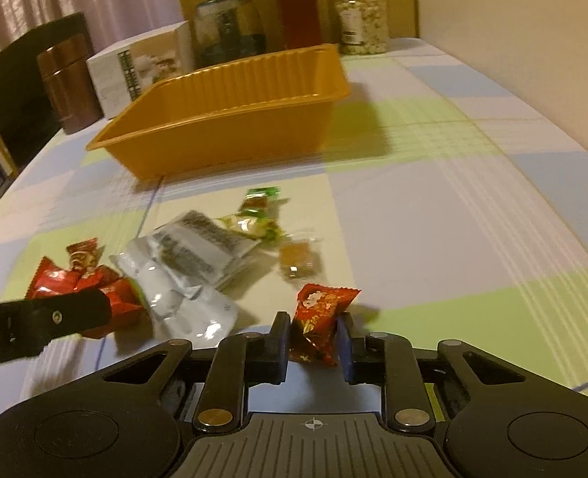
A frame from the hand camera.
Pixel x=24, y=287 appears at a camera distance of 25.2 cm.
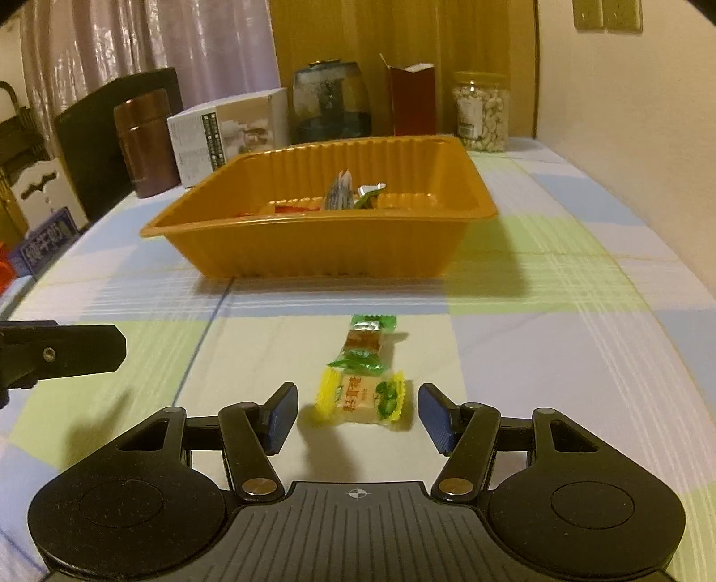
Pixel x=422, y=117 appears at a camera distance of 44.3 cm.
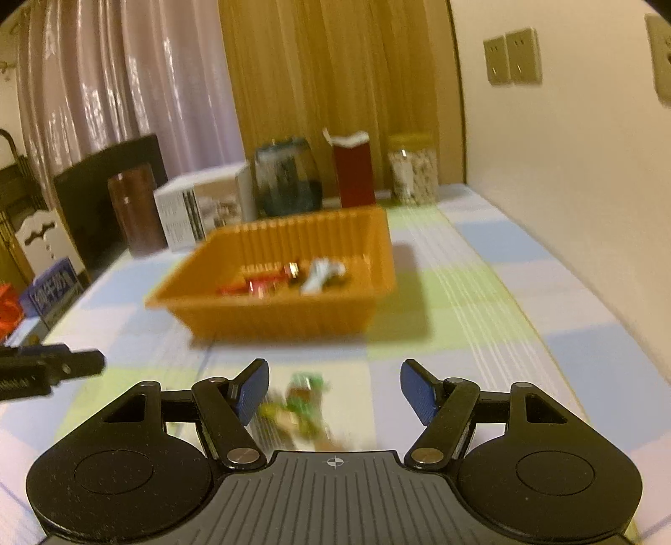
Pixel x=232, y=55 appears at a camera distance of 51.4 cm.
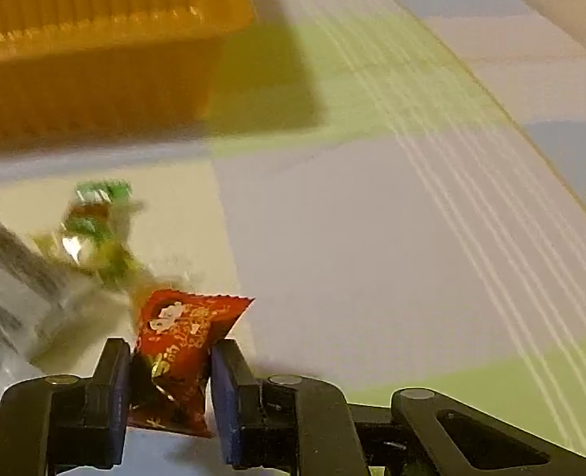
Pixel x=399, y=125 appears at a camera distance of 32.5 cm.
